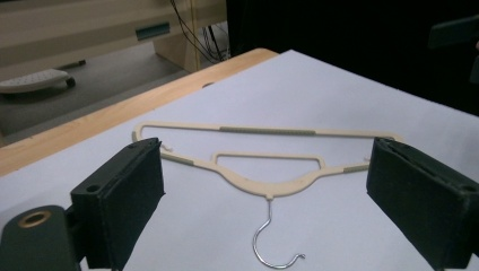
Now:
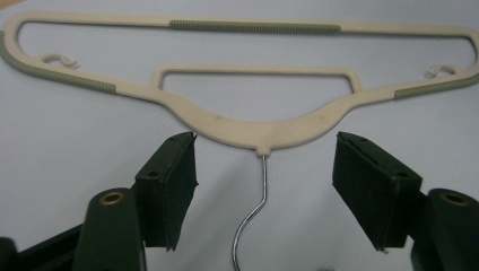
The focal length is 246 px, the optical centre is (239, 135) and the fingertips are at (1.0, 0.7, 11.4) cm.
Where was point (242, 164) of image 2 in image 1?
[258, 203]
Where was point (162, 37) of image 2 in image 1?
[215, 136]
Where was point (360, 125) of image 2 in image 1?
[323, 186]
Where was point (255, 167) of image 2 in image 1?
[265, 205]
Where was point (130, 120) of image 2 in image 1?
[201, 179]
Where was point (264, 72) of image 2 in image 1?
[271, 156]
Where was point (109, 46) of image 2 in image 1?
[187, 140]
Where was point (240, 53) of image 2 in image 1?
[258, 145]
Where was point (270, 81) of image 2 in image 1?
[274, 161]
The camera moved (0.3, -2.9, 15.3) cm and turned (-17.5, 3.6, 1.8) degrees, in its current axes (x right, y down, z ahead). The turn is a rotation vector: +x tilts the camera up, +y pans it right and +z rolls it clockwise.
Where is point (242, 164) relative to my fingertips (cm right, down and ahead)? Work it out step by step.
In image 1: (258, 203)
Lens distortion: small
Corrected for the turn = (258, 203) rotated by (17.5, -3.6, -1.8) degrees = (243, 126)
Shift in y = 126 − 164 = -38 px
Pixels from centre = 126 − 135 = -9 px
Depth = (focal length × move down − pixels from centre × move ahead) / shift = (246 × (-2.9) − (-9) × 15.3) / (-38) = (-713.4 − (-137.7)) / (-38) = -575.7 / (-38) = 15.2 cm
Right of the camera = (x − centre x) × depth / focal length = (242 − 239) × 15.2 / 246 = 0.2 cm
Down from the camera = (y − centre y) × depth / focal length = (164 − 135) × 15.2 / 246 = 1.8 cm
Offset = (right, down, depth) − fingertips = (0.2, 1.8, 15.2) − (1.0, 0.7, 11.4) = (-0.8, 1.1, 3.8) cm
Would closing now pinch that exact spot? no
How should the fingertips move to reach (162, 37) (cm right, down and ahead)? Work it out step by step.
In image 1: (215, 136)
Lens distortion: small
Corrected for the turn = (215, 136) rotated by (17.5, -3.6, -1.8) degrees = (196, 59)
Shift in x = 196 − 162 = 34 px
Pixels from centre = 196 − 239 = -43 px
Depth = (focal length × move right − pixels from centre × move ahead) / shift = (246 × 0.3 − (-43) × 15.3) / 34 = (73.8 − (-657.9)) / 34 = 731.7 / 34 = 21.5 cm
Right of the camera ≈ -6.9 cm
Down from the camera ≈ -8.6 cm
Offset = (right, down, depth) − fingertips = (-6.9, -8.6, 21.5) − (1.0, 0.7, 11.4) = (-7.9, -9.3, 10.1) cm
Would closing now pinch that exact spot? no
